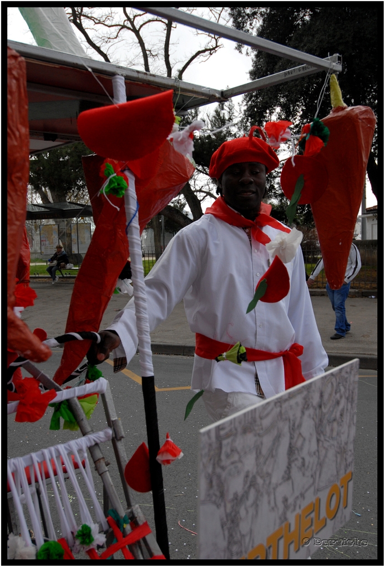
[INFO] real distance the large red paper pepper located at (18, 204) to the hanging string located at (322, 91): 1.1 m
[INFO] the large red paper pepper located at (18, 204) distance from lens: 1.7 m
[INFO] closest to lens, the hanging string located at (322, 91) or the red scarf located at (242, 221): the hanging string
